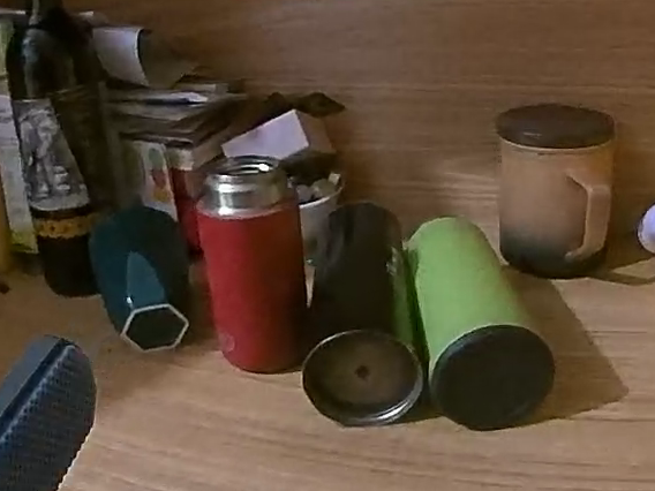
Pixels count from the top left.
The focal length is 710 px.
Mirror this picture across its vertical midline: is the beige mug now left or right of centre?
Left
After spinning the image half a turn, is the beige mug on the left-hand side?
Yes
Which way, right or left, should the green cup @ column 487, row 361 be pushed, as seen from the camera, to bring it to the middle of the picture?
Left
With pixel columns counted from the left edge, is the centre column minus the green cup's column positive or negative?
Negative
